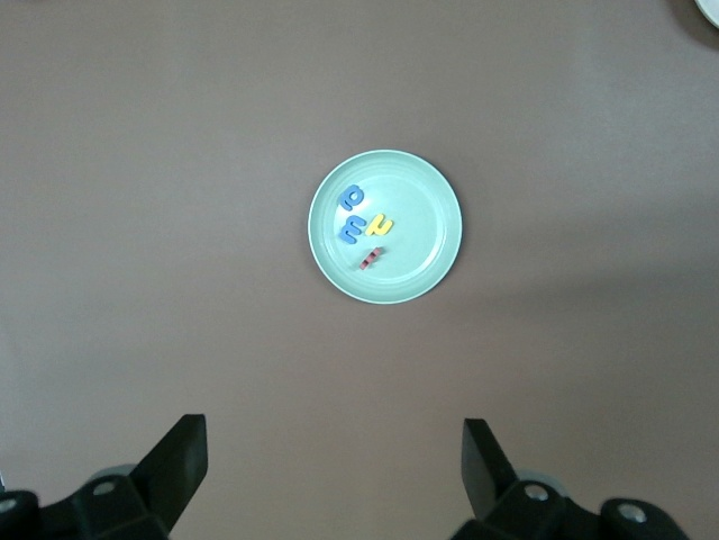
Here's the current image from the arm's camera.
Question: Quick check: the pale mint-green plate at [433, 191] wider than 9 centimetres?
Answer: Yep.

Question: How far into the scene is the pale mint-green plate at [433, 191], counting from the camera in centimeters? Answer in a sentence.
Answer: The distance from the camera to the pale mint-green plate at [433, 191] is 56.5 centimetres.

